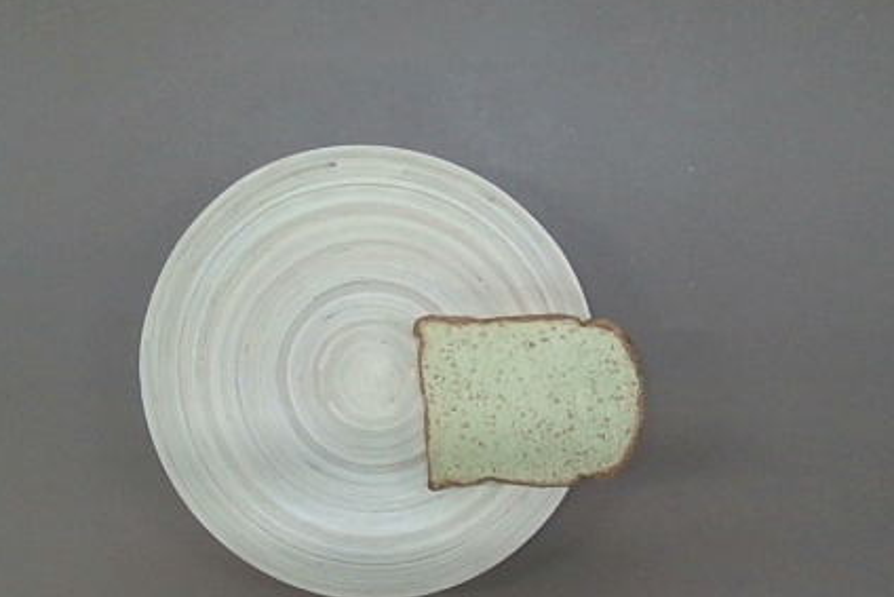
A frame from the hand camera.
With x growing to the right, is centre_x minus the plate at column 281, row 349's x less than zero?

no

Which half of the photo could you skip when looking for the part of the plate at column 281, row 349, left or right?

right

